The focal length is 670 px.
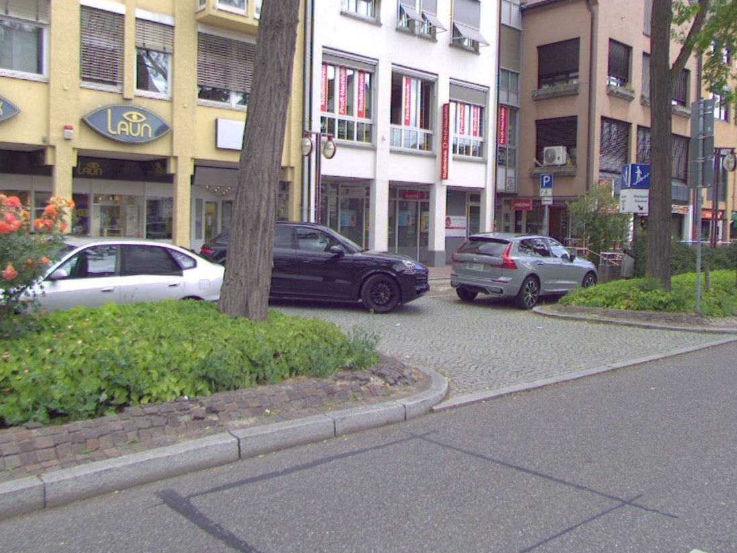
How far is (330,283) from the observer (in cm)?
1325

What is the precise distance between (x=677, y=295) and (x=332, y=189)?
1531cm

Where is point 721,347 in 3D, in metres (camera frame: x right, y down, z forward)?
(5.12, 0.97, 9.92)

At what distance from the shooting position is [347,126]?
22.6 meters

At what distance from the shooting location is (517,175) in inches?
1210

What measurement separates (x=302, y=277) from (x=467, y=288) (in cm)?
475

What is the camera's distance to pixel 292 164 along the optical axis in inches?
816

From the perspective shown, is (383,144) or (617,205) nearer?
(383,144)

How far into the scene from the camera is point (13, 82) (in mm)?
15277

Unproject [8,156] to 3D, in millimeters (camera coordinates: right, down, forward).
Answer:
(-9581, -3052, 17342)

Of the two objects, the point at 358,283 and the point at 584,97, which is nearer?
the point at 358,283

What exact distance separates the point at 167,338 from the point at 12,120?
491 inches

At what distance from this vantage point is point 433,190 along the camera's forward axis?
25403mm

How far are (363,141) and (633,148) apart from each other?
565 inches

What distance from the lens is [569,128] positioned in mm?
32708

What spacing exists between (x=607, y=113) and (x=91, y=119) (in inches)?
850

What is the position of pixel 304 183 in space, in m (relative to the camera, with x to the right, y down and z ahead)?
(-2.02, -2.85, 20.92)

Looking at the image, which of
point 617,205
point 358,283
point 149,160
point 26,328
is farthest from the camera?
point 617,205

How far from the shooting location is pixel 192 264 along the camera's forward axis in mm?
9806

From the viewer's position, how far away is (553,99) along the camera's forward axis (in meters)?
29.5

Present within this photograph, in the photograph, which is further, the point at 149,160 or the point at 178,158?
the point at 149,160

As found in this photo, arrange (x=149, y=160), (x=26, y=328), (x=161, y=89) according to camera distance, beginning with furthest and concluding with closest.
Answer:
(x=149, y=160) → (x=161, y=89) → (x=26, y=328)

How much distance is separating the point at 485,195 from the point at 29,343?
942 inches
